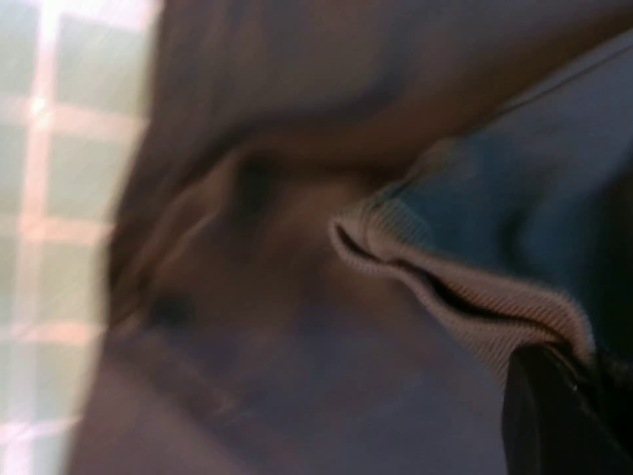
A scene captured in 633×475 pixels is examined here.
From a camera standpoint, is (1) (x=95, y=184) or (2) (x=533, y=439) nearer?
(2) (x=533, y=439)

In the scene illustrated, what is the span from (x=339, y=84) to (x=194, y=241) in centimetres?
7.3

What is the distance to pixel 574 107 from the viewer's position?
0.20 m

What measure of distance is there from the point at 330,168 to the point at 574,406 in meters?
0.13

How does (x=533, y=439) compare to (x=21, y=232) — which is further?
(x=21, y=232)

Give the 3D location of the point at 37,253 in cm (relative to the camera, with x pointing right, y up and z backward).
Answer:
(-9.0, -0.5, -19.8)

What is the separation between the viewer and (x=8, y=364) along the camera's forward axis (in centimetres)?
20.6

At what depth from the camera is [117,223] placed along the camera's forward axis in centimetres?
20.3

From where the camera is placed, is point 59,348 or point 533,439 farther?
point 59,348

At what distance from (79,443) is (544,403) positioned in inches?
7.41

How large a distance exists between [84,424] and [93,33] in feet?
0.45

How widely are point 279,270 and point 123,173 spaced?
0.202 ft

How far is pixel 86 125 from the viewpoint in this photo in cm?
19.2

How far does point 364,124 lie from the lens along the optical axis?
0.20 m

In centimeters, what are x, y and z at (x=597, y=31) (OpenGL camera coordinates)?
(9.3, 6.9, -19.7)

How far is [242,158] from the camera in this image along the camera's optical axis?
0.20 meters

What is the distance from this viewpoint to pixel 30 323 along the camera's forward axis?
0.20 meters

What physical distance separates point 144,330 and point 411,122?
0.12 m

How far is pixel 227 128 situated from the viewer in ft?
0.67

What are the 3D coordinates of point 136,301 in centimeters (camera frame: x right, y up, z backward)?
(-6.3, -2.2, -21.0)

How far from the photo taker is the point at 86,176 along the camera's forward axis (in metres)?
0.20
